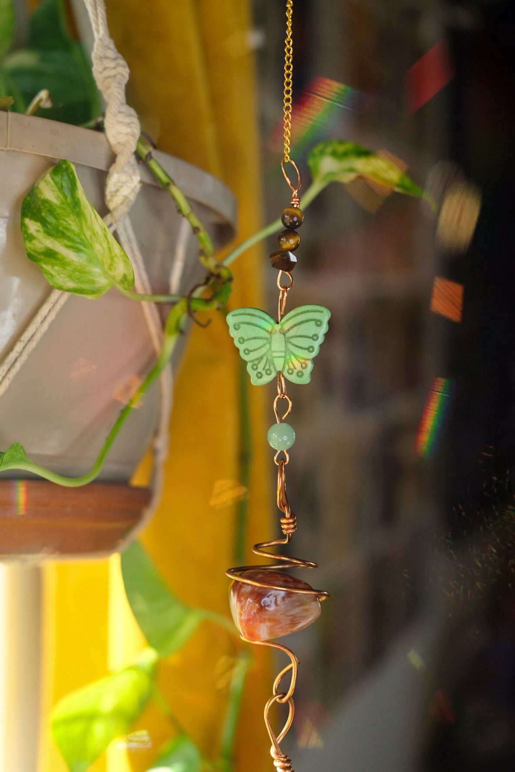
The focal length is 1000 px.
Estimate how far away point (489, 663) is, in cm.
44.8
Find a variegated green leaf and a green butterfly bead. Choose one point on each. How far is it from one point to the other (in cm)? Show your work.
Variegated green leaf: pixel (71, 236), depth ≈ 30.3 cm
Green butterfly bead: pixel (279, 341), depth ≈ 31.4 cm
Difference in the image plane ≈ 7.0 cm
Depth difference = 31.4 − 30.3 = 1.1 cm
Distance = √(difference in the image plane² + depth difference²) = √(7.0² + 1.1²) = 7.1 cm
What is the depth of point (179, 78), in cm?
43.0
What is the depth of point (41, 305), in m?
0.315
